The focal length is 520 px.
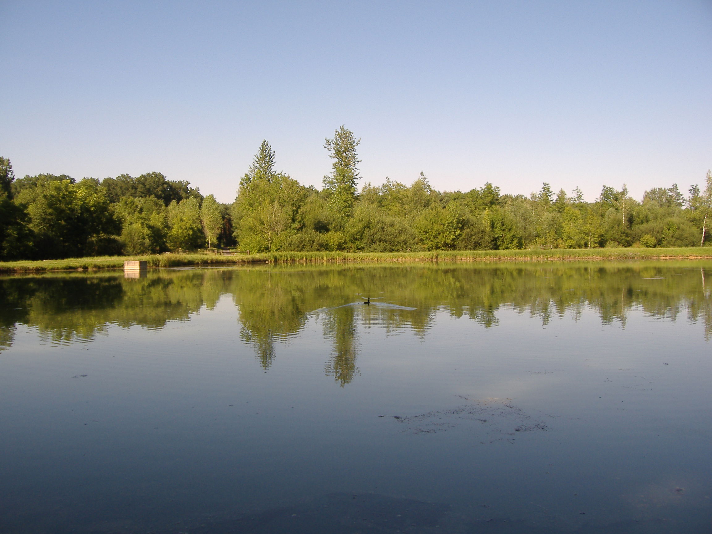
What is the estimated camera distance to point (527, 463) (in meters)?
5.45

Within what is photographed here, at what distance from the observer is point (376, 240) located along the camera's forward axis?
64.1 meters

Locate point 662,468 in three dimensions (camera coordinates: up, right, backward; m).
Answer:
(-2.05, 3.12, -5.33)

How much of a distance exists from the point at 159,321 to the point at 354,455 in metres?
11.6

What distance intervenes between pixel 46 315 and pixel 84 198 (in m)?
43.9

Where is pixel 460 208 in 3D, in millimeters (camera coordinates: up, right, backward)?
(7779, 13969, -69812)

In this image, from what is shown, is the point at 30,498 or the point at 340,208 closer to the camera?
the point at 30,498

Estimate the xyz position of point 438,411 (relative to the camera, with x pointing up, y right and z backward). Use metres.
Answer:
(-1.95, 1.12, -7.06)

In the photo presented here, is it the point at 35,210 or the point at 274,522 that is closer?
the point at 274,522

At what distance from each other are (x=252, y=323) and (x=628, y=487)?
1145cm

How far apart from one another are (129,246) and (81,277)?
931 inches

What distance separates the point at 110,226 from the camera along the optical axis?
57.3m

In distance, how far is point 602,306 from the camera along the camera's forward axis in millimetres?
17547

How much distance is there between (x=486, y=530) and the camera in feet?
14.0

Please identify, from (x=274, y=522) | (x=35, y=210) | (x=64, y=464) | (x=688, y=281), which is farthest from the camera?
(x=35, y=210)

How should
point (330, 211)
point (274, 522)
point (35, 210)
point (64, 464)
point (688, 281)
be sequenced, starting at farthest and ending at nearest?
point (330, 211)
point (35, 210)
point (688, 281)
point (64, 464)
point (274, 522)

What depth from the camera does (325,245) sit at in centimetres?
6006

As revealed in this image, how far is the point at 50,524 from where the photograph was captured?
14.5 feet

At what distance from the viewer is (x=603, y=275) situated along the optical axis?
3278 centimetres

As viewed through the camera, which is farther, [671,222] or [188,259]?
[671,222]

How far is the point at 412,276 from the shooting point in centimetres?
3397

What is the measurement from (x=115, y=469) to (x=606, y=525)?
15.5ft

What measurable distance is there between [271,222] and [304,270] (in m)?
20.0
